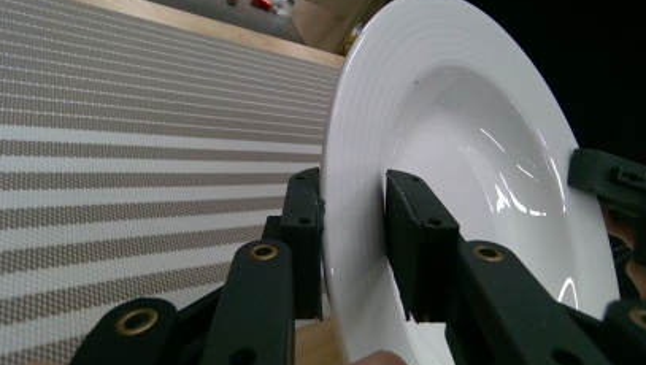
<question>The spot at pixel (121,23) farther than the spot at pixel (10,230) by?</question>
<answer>14 cm</answer>
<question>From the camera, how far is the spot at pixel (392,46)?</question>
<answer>11 cm</answer>
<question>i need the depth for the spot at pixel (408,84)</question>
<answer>12 cm</answer>
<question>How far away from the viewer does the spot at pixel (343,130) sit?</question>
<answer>9 cm</answer>
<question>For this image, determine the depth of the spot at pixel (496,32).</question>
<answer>17 cm</answer>
